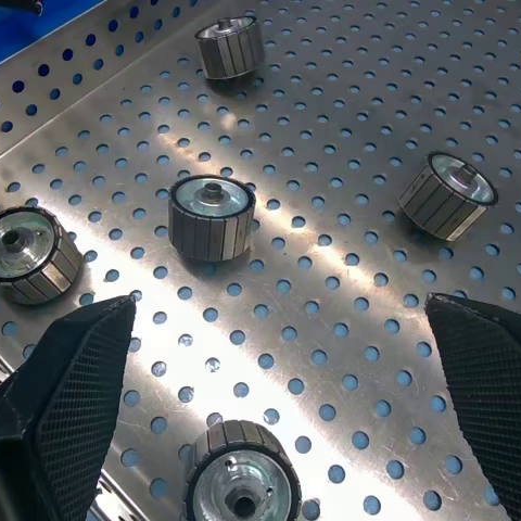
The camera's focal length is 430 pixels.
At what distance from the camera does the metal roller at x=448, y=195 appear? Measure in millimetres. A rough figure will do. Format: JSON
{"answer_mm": 192}
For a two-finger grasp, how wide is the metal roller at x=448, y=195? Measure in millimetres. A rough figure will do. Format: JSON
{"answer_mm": 33}
